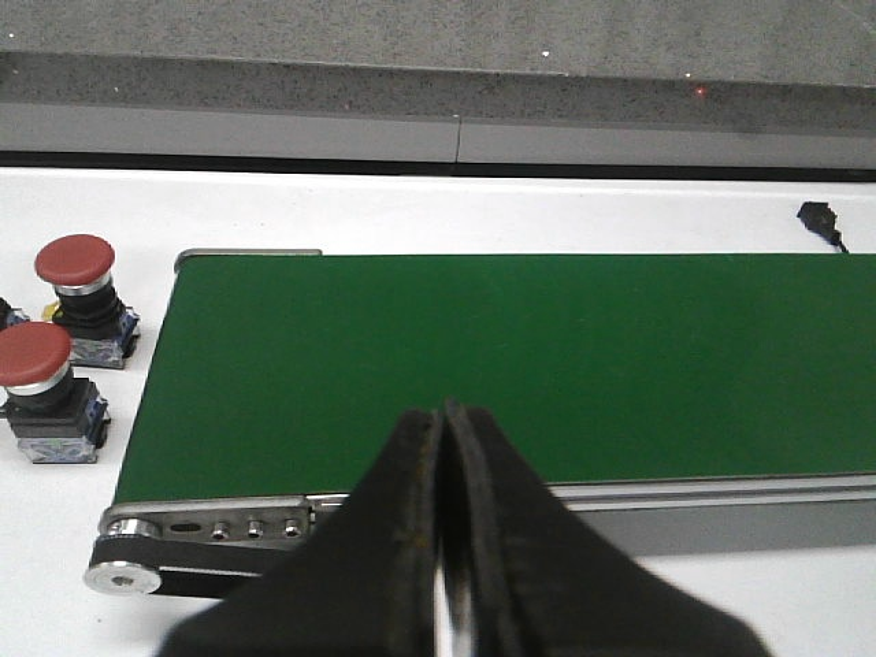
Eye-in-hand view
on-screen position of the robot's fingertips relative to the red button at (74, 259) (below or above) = below
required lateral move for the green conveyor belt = right
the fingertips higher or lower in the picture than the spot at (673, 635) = higher
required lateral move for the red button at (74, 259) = left
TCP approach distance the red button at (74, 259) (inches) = 9.8
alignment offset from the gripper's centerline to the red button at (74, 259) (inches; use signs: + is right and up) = -7.4, -1.3
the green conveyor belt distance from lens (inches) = 13.5
